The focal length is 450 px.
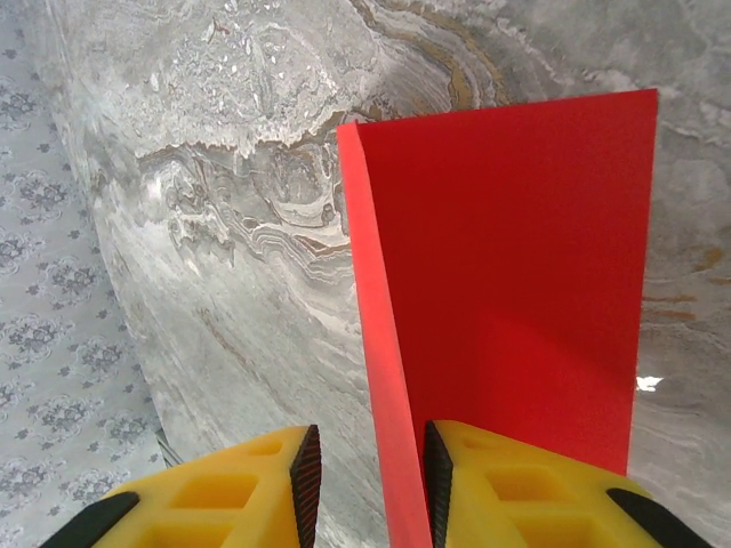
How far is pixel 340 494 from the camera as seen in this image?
0.24m

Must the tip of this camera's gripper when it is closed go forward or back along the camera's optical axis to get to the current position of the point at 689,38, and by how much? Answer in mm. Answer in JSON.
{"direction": "back", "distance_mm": 18}

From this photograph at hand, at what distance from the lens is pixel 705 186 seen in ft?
0.26

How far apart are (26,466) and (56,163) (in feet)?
1.29

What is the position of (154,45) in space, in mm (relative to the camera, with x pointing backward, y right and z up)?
(-241, -116, 125)

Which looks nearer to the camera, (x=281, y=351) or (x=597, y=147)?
(x=597, y=147)

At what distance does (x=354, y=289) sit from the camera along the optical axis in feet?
0.56

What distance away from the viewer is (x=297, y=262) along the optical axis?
196 millimetres

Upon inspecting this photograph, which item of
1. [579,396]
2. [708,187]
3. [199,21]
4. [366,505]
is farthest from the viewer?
[366,505]

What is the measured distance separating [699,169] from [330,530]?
0.26 meters

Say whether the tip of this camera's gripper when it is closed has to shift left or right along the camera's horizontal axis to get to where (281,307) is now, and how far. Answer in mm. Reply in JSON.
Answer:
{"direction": "left", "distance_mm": 43}

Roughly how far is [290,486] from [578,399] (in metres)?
0.07

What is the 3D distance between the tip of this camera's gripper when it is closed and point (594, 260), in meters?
0.06

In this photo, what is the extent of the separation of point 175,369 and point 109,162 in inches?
7.90

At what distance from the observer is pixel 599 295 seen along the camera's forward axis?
96mm

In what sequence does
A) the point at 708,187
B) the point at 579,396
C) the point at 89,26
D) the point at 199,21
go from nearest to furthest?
the point at 708,187, the point at 579,396, the point at 199,21, the point at 89,26

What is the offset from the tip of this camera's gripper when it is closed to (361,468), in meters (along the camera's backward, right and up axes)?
(-0.117, -0.004, -0.056)

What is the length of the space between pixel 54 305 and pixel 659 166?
689mm

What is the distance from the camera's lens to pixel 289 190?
0.18m

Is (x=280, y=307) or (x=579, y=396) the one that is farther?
(x=280, y=307)

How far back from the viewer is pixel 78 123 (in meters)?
0.43

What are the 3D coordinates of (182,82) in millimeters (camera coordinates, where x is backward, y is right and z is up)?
(-228, -95, 99)

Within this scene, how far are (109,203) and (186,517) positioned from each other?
1.492 feet

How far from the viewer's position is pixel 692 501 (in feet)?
0.32

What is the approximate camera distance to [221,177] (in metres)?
0.23

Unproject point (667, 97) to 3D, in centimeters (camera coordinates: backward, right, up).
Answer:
(-7.9, 5.4, 3.2)

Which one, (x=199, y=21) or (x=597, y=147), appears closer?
(x=597, y=147)
